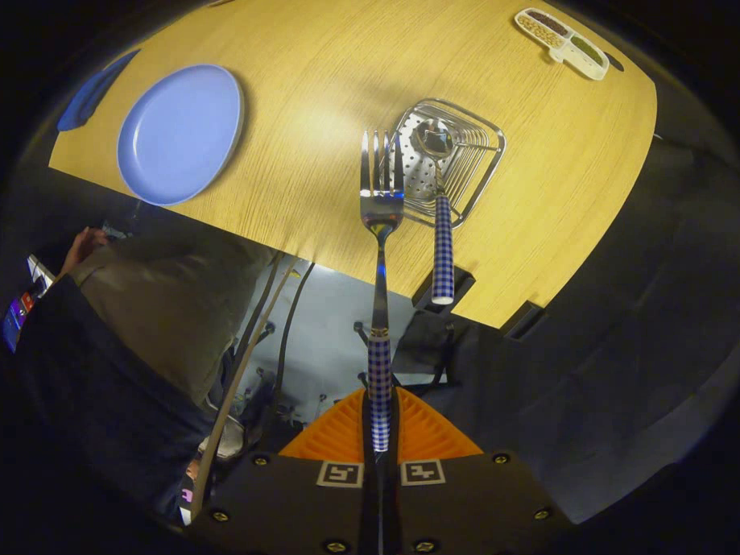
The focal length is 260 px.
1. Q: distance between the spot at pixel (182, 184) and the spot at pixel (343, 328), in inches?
53.3
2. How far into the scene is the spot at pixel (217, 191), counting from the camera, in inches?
10.6
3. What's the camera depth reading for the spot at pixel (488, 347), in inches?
42.2
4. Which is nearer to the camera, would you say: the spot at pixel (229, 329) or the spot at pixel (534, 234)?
spot at pixel (534, 234)
